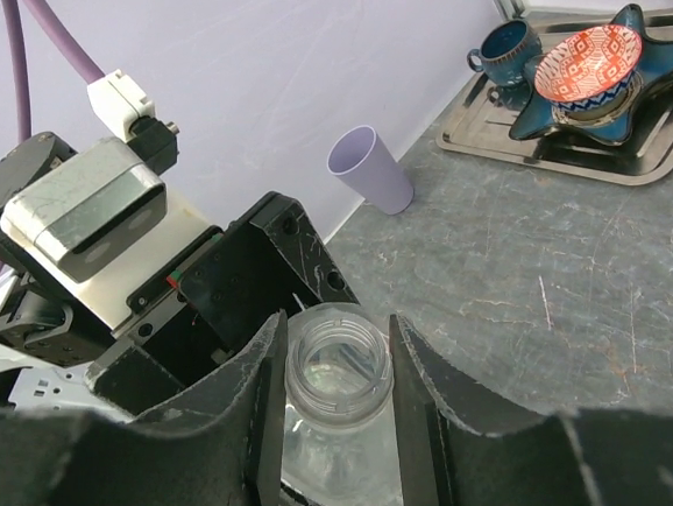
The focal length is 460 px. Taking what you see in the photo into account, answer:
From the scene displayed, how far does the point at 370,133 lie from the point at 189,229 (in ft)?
1.627

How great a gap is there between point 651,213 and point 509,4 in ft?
1.699

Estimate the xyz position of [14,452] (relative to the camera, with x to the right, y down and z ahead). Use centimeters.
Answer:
(-2.3, 1.4, 3.3)

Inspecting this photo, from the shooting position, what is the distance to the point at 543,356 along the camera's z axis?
1.533 feet

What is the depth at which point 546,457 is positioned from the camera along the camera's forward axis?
1.57 inches

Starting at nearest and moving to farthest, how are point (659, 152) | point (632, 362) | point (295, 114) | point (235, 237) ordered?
point (235, 237)
point (632, 362)
point (659, 152)
point (295, 114)

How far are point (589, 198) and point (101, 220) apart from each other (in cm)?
53.3

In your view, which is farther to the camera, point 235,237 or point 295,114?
point 295,114

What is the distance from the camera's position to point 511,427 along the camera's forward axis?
2.50 inches

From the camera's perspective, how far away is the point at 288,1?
0.661 metres

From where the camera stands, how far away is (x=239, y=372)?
0.097m

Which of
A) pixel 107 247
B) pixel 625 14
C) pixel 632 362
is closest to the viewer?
pixel 107 247

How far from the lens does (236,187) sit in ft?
2.470

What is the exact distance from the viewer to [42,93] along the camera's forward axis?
583 millimetres

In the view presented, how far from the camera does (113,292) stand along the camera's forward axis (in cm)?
18.5

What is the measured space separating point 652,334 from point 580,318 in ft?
0.214

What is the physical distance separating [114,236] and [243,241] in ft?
0.188

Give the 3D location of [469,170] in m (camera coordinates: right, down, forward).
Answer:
(0.195, -0.120, 0.664)

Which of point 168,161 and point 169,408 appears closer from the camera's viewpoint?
point 169,408

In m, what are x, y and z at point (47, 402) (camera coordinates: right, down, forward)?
(-0.285, 0.147, 0.447)

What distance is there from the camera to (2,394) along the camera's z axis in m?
0.441

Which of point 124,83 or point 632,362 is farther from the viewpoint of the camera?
point 632,362

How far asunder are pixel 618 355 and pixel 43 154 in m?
0.476
